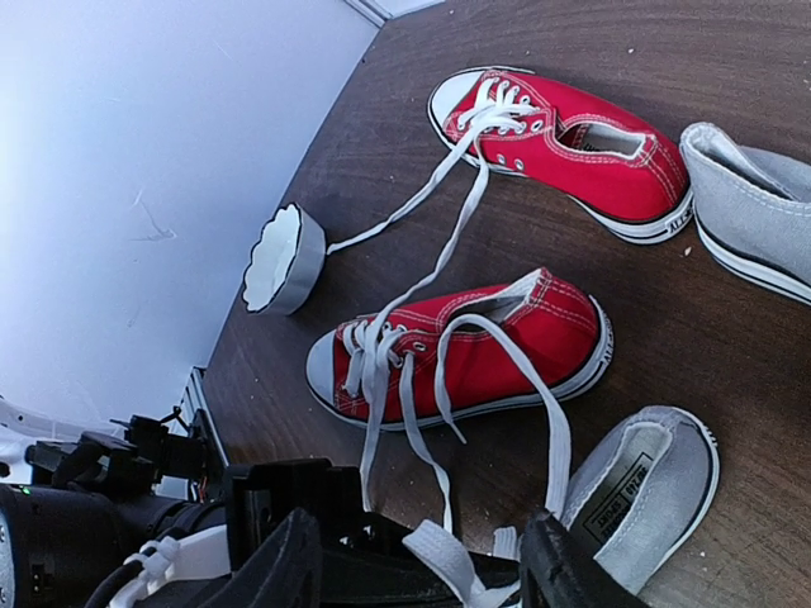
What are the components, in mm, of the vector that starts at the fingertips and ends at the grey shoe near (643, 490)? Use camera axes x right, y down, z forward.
(83, 15, 39)
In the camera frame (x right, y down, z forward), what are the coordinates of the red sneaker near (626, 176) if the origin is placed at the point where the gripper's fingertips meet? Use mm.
(101, -114, 91)
